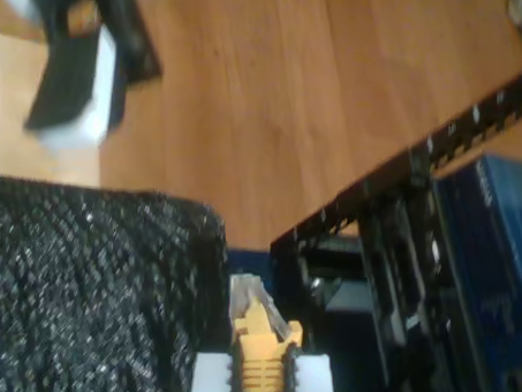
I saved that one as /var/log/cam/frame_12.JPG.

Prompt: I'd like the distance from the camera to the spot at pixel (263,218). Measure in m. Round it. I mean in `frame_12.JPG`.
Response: 1.8 meters

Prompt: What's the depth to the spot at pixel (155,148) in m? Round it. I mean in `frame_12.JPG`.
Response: 1.7 meters

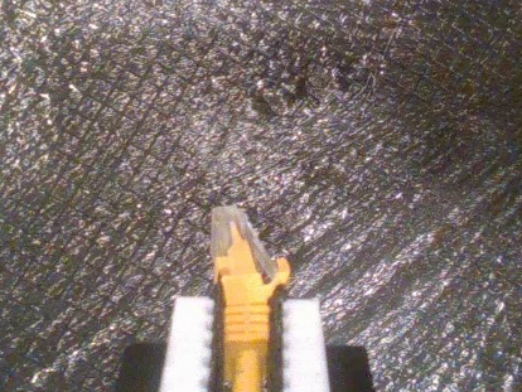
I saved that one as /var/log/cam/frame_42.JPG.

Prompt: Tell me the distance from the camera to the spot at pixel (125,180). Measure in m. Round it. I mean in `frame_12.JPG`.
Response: 1.6 meters

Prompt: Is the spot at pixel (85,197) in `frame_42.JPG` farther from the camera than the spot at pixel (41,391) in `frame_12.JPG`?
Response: no

